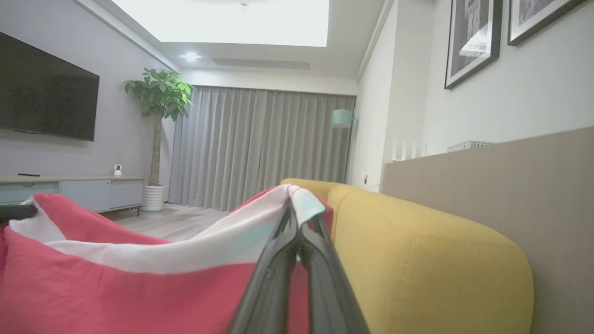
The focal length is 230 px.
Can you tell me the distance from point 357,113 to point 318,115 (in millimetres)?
687

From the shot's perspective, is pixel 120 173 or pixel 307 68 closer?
pixel 120 173

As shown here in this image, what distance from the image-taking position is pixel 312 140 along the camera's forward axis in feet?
12.468

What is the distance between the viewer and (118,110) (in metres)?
2.740

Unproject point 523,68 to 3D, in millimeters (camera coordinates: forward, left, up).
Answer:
(847, -883, 459)

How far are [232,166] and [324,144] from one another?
159.4 cm

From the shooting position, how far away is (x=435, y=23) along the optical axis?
165.0 centimetres

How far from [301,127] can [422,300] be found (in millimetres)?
3578

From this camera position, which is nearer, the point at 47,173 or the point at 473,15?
the point at 473,15

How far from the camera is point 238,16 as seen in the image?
7.973 feet

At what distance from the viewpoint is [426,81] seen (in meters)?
1.702

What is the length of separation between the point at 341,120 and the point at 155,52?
2.856 m

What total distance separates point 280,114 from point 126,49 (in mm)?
2195

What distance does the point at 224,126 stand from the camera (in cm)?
388.4

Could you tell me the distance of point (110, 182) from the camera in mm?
2401

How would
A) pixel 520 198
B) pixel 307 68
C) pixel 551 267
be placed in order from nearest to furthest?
pixel 551 267, pixel 520 198, pixel 307 68

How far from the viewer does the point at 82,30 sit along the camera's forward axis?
220.0 centimetres

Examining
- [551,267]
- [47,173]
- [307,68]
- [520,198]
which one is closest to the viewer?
[551,267]

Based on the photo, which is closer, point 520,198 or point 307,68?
point 520,198

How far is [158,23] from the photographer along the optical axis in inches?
104.01

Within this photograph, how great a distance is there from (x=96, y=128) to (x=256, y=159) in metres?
2.093

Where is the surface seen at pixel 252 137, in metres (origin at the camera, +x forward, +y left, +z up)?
(3.862, 0.755, 0.813)

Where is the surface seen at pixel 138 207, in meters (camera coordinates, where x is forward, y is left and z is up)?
(2.942, 2.073, -0.286)
